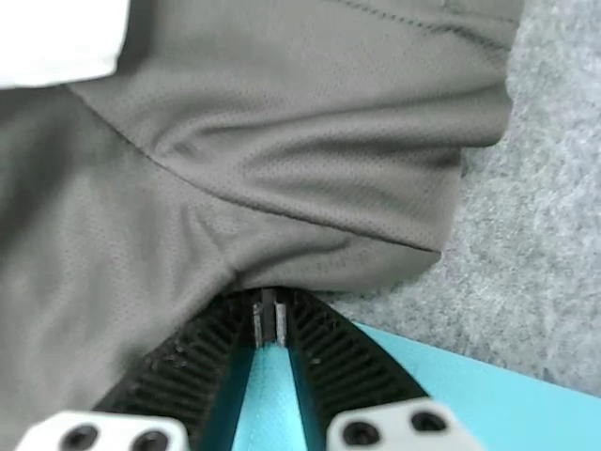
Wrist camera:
The vector from point column 186, row 88 to the dark grey shirt at pixel column 283, row 141 has a length of 0.033 m.
The real-world distance between point column 130, row 340 and point column 288, row 178 is approximately 0.070 m.
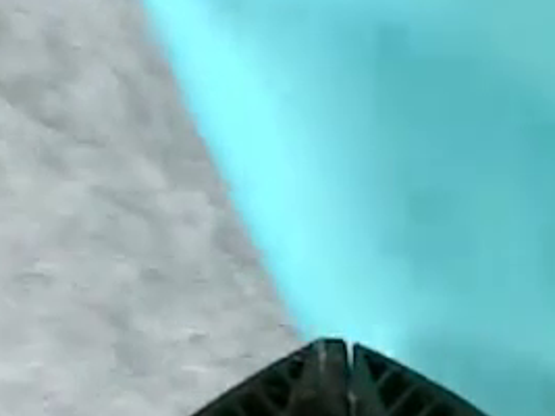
The vector from point column 377, row 138 to point column 518, row 165 has a length of 0.027 m.
The real-world distance between point column 271, row 96 and point column 400, row 350 is approximately 0.054 m.
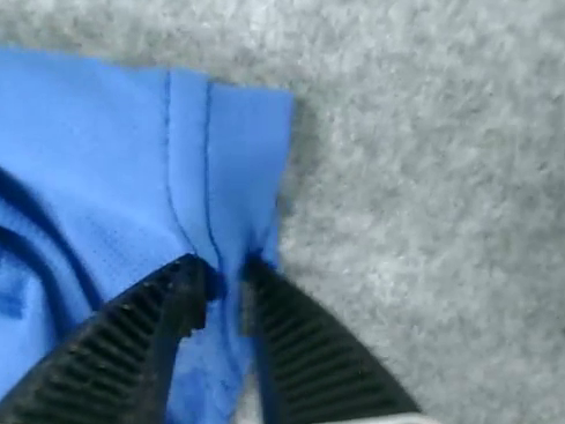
The vector from the blue shirt at pixel column 53, row 185 to point column 368, row 423 has a length of 0.076 m.
The real-world distance between point column 202, row 29 and point column 76, row 185 is approximately 0.042 m.
